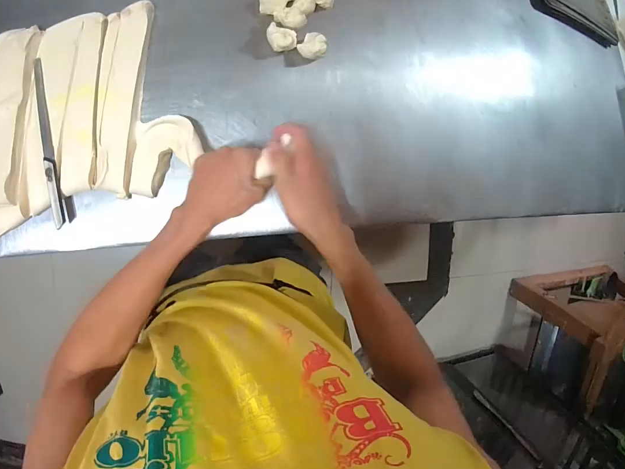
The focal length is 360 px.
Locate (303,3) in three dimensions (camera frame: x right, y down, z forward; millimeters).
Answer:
(8, -384, 505)

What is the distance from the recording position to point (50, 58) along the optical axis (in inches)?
16.55

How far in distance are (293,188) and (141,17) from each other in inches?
15.33

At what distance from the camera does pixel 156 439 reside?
7.27 inches

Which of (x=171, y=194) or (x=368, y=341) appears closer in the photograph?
(x=368, y=341)

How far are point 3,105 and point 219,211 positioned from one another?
441 millimetres

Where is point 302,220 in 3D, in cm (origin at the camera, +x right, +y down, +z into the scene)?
(-1.1, -1.6, 40.1)

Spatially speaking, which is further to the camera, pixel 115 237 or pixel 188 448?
pixel 115 237

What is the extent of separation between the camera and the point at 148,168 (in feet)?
1.573

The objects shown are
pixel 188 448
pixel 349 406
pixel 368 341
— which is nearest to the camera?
pixel 188 448

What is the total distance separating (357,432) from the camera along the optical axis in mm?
203

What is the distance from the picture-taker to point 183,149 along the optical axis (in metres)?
0.486

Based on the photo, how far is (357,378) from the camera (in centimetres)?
26.2

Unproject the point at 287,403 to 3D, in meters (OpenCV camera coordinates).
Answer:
(-0.013, 0.115, 0.223)

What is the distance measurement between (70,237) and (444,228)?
1537 millimetres

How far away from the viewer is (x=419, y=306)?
1674mm

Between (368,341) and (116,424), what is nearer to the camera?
(116,424)

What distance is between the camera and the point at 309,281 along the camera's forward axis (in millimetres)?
550

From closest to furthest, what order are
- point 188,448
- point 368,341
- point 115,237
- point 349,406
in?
point 188,448, point 349,406, point 368,341, point 115,237

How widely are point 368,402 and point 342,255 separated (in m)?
0.199

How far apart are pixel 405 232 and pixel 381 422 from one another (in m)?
1.403

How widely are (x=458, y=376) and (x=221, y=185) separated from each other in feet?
5.161

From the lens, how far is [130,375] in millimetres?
271
